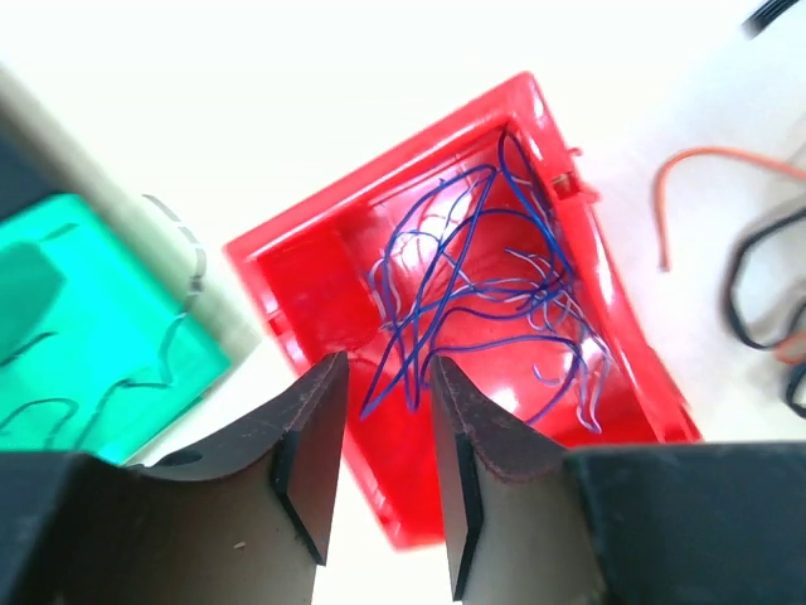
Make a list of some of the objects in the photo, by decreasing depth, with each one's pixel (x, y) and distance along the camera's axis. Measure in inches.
1. orange wire: [781, 352], 8.4 in
2. black wire: [737, 324], 8.4 in
3. red plastic bin: [305, 269], 7.9 in
4. orange wire: [776, 165], 7.6 in

